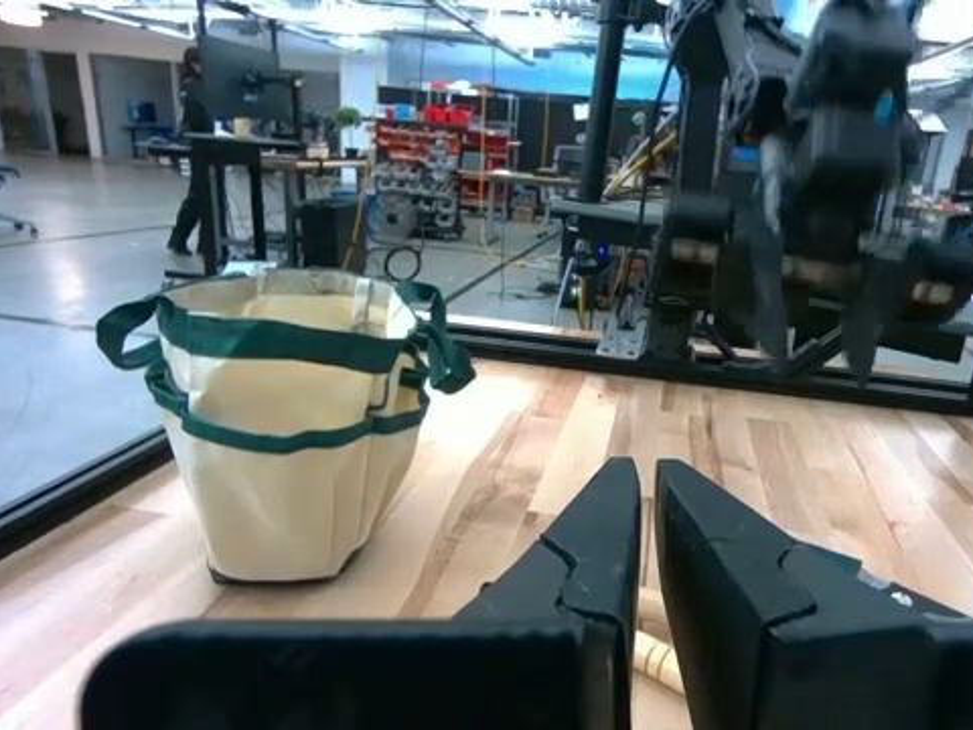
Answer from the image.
Question: fingertips to the bag at x=290, y=368, forward component along the tool axis only? [mm] A rough figure will do.
Answer: About 207 mm.

Question: Figure out whether the bag at x=290, y=368 lies left or right of the hand.
Answer: Left.

